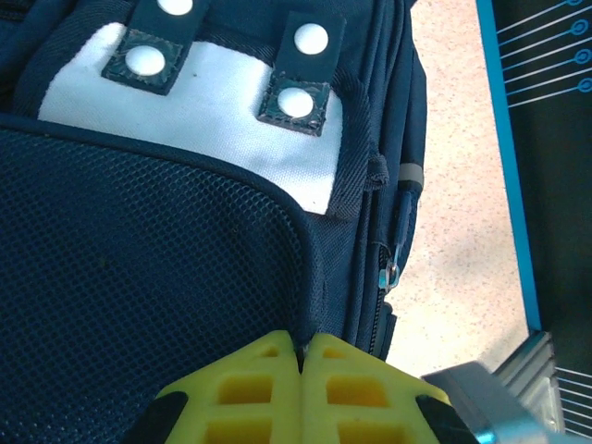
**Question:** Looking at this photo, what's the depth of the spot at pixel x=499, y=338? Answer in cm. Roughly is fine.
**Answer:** about 49 cm

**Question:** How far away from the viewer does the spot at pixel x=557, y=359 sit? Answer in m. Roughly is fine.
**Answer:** about 0.59 m

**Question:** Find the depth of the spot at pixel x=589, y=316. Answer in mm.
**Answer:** about 547 mm

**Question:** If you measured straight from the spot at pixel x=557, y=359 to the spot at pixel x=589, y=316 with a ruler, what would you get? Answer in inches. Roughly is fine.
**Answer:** about 4 in

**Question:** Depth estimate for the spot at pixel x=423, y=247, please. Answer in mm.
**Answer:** about 396 mm

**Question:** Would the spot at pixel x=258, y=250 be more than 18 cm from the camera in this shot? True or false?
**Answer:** false

